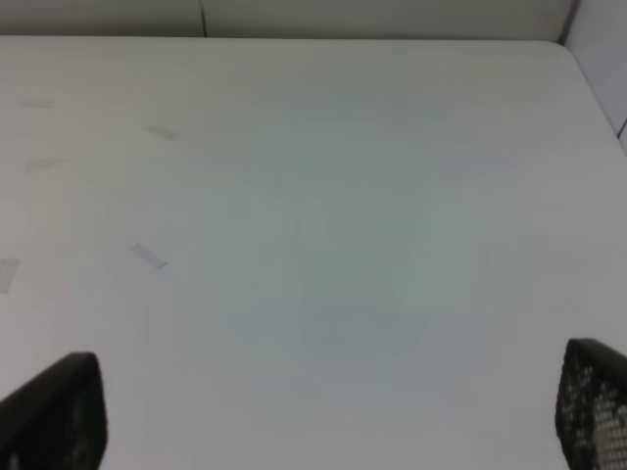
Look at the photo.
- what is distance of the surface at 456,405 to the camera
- 40.8cm.
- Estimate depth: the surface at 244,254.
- 48.6cm.
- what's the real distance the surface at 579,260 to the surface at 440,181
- 13.7cm.
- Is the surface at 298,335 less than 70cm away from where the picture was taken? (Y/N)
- Y.
